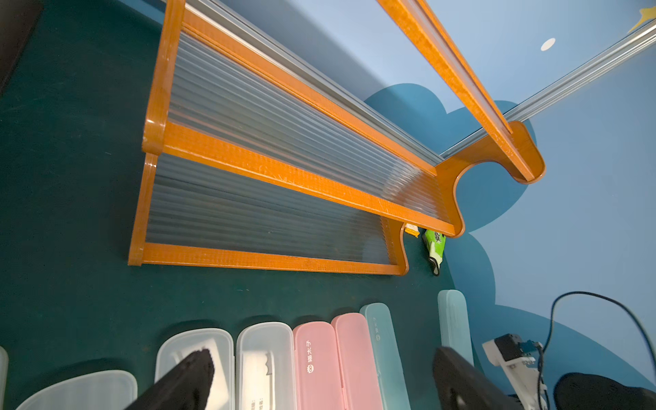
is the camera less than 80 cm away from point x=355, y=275 Yes.
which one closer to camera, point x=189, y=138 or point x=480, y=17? point x=189, y=138
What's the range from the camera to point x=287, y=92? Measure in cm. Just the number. 25.9
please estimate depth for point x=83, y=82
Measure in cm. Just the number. 26.7
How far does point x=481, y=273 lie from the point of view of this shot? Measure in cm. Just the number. 68.1
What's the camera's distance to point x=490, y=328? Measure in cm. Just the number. 65.0
